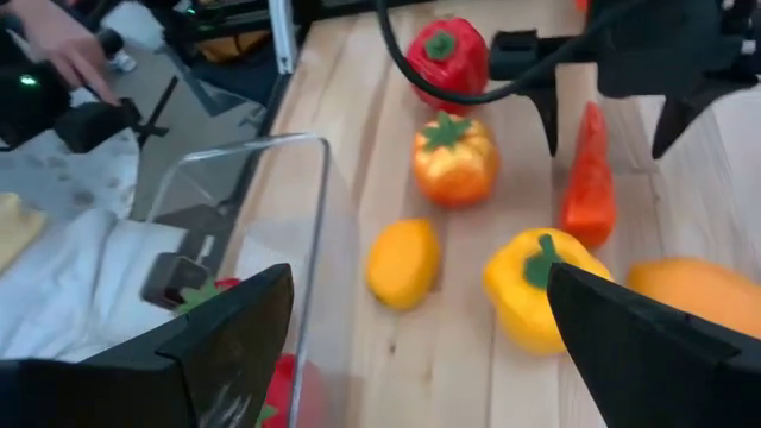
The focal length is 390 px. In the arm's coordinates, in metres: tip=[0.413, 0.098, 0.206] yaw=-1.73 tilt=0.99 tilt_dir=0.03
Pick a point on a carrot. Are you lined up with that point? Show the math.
Carrot: at (587, 208)
Spot straight below the gripper: (482, 401)
Offset right in the picture ~ 0.095 m
Offset up in the picture ~ 0.116 m
Picture right, in the arm's axes = (cos(yaw), sin(yaw)) = (cos(-1.73), sin(-1.73)) = (-0.159, -0.987)
Picture up, in the arm's axes = (-sin(yaw), cos(yaw)) = (0.987, -0.159)
Move = offset right * picture right + offset up * picture up = 0.095 * (-0.159, -0.987) + 0.116 * (0.987, -0.159) = (0.099, -0.112) m
New position = tip + move = (0.413, 0.098) + (0.099, -0.112) = (0.512, -0.014) m
Distance to move = sqrt(0.099**2 + (-0.112)**2) = 0.149 m
Lined up (within 0.02 m)? 0.149 >= 0.02, so no
